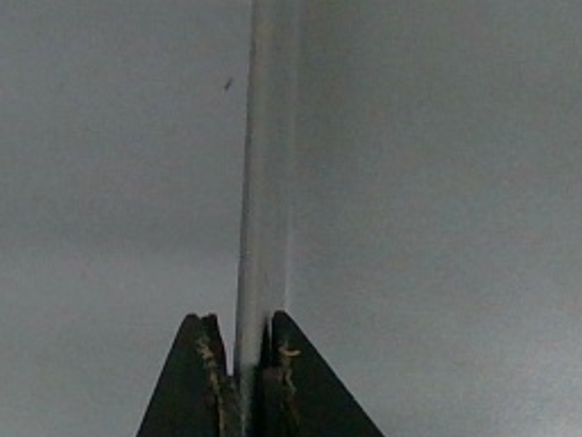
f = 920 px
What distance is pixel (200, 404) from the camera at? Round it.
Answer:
around 8cm
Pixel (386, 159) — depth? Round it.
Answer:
around 12cm
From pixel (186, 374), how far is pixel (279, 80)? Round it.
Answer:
around 5cm
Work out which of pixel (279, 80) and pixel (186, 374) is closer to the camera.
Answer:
pixel (186, 374)
